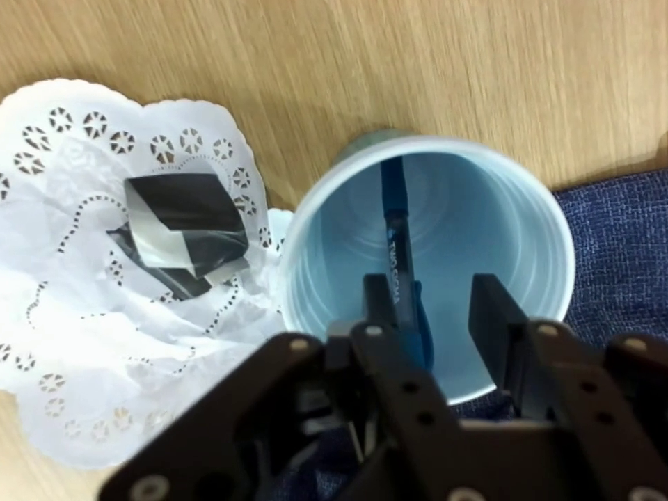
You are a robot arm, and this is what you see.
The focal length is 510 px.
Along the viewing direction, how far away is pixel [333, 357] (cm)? 12.4 cm
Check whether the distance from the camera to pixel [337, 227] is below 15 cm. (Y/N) N
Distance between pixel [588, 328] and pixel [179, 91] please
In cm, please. 27.0 cm
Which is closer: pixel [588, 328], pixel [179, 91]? Pixel [179, 91]
